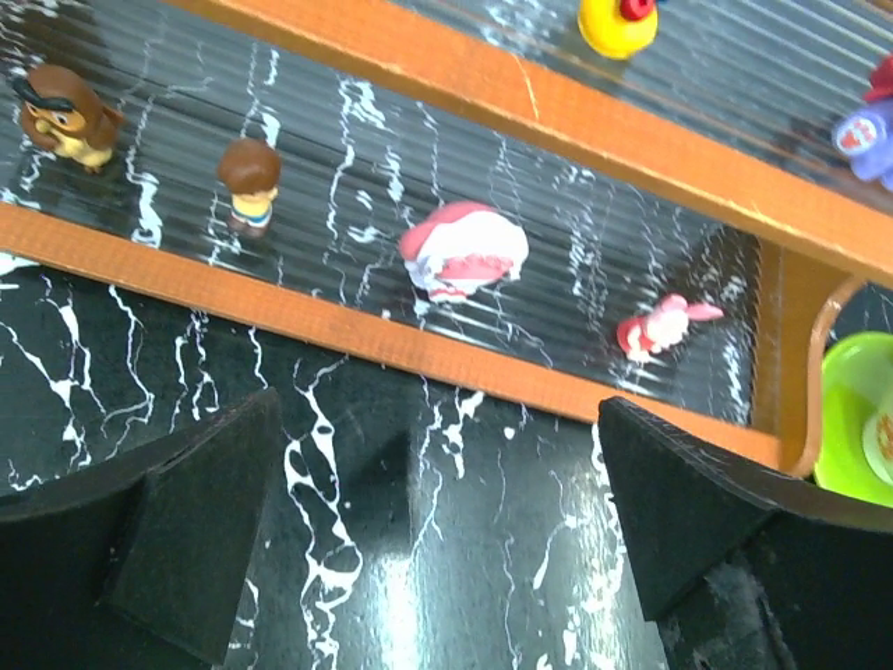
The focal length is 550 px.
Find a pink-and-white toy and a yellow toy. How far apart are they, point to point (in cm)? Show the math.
Pink-and-white toy: at (643, 335), depth ≈ 28.4 cm
Yellow toy: at (618, 28), depth ≈ 15.8 cm
Difference across the image ≈ 10.3 cm
Depth difference = 28.4 − 15.8 = 12.6 cm
Distance = √(difference across the image² + depth difference²) = √(10.3² + 12.6²) = 16.3 cm
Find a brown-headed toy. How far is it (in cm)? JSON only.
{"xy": [66, 119], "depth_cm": 21.2}
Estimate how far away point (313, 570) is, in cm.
24.9
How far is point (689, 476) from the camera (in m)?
0.096
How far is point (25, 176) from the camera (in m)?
0.254
